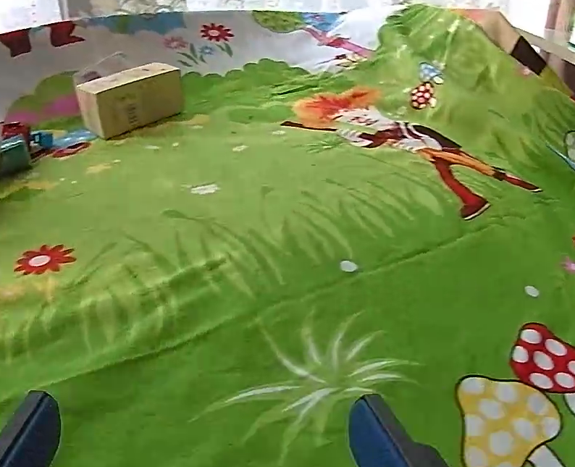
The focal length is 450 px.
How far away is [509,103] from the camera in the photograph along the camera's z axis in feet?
1.43

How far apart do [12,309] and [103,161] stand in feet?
0.61

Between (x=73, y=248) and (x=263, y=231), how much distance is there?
124 millimetres

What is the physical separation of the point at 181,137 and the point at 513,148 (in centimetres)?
32.2

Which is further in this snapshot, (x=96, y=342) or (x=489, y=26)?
(x=489, y=26)

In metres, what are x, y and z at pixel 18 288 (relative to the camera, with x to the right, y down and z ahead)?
(-0.159, 0.031, 0.229)

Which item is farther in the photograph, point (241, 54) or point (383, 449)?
point (241, 54)

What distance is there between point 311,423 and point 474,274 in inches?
5.82

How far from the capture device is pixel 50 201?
0.31 m

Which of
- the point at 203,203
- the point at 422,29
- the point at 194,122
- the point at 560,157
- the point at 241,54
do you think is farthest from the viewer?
the point at 241,54

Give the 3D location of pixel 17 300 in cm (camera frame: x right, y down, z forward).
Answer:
(-15.5, 3.7, 22.2)

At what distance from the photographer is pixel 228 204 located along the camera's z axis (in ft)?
1.02

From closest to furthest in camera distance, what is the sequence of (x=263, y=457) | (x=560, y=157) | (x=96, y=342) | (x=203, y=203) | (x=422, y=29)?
1. (x=263, y=457)
2. (x=96, y=342)
3. (x=203, y=203)
4. (x=560, y=157)
5. (x=422, y=29)

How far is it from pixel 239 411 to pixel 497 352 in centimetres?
13.9

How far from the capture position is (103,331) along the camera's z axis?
20.9 cm

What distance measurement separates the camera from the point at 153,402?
18.0 cm

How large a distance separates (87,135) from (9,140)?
0.09 m

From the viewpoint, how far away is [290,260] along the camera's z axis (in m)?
0.26

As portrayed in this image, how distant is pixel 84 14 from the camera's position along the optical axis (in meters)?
0.50

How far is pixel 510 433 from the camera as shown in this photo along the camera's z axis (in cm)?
17.5

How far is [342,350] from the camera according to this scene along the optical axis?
8.30 inches

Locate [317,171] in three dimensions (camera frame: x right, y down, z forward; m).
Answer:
(0.025, -0.049, 0.355)
